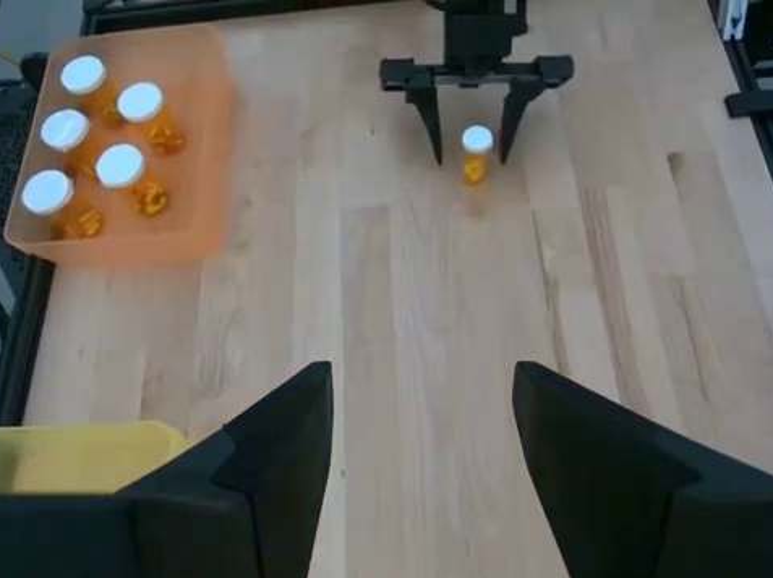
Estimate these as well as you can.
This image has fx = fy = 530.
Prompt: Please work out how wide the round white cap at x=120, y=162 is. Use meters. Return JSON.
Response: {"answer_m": 0.046}

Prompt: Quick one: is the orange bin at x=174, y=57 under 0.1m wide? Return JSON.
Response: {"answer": false}

